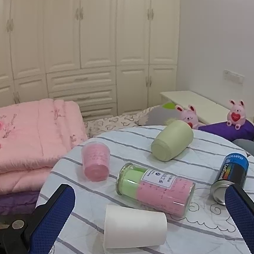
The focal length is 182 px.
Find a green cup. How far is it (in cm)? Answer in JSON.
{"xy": [172, 144], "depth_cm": 43.0}
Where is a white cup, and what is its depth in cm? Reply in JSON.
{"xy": [135, 226], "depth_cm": 22.0}
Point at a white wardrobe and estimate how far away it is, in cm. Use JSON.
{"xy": [82, 28], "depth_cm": 158.7}
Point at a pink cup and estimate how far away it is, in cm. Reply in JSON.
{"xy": [95, 162], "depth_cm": 35.8}
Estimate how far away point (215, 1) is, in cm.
131.0
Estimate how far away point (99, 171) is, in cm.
36.2
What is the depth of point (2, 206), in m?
0.66
